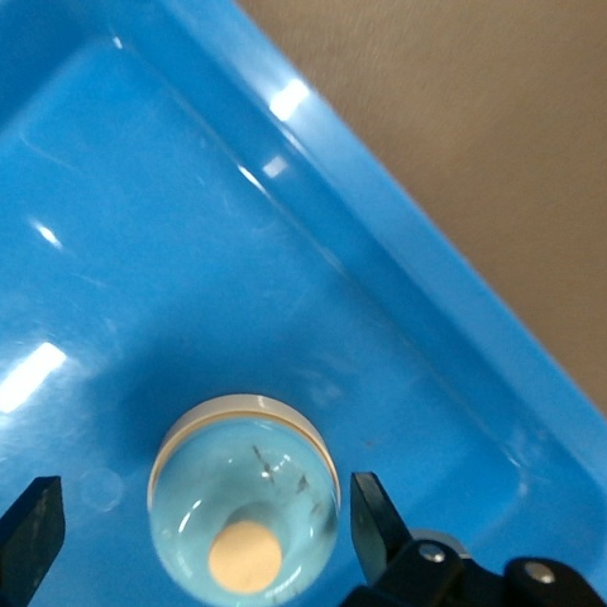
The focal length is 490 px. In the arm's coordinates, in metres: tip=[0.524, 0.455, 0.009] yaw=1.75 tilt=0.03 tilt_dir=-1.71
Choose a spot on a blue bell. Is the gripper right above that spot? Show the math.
Blue bell: at (243, 500)
Going straight down, the gripper lands at: (206, 483)
Gap right in the picture ≈ 0.013 m
Gap up in the picture ≈ 0.008 m (measured parallel to the ground, though from here the point appears below the landing spot)
Picture right, in the arm's axes = (cos(yaw), sin(yaw)) = (cos(1.75), sin(1.75)) = (-0.178, 0.984)
Picture up, in the arm's axes = (-sin(yaw), cos(yaw)) = (-0.984, -0.178)
Move = gap right · picture right + gap up · picture up = 0.013 · (-0.178, 0.984) + 0.008 · (-0.984, -0.178) = (-0.010, 0.011) m
Target = tip + move = (0.524, 0.455) + (-0.010, 0.011) = (0.514, 0.466) m
Distance to move = √((-0.010)² + 0.011²) = 0.015 m
Lined up (within 0.02 m)? 0.015 < 0.02, so yes
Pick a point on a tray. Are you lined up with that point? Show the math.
Tray: at (86, 253)
Going straight down, the gripper lands at: (206, 483)
Gap right in the picture ≈ -0.040 m
Gap up in the picture ≈ 0.077 m
Picture right, in the arm's axes = (cos(yaw), sin(yaw)) = (cos(1.75), sin(1.75)) = (-0.178, 0.984)
Picture up, in the arm's axes = (-sin(yaw), cos(yaw)) = (-0.984, -0.178)
Move = gap right · picture right + gap up · picture up = -0.040 · (-0.178, 0.984) + 0.077 · (-0.984, -0.178) = (-0.069, -0.053) m
Target = tip + move = (0.524, 0.455) + (-0.069, -0.053) = (0.455, 0.402) m
Distance to move = √((-0.069)² + (-0.053)²) = 0.087 m
Lined up (within 0.02 m)? 0.087 ≥ 0.02, so no
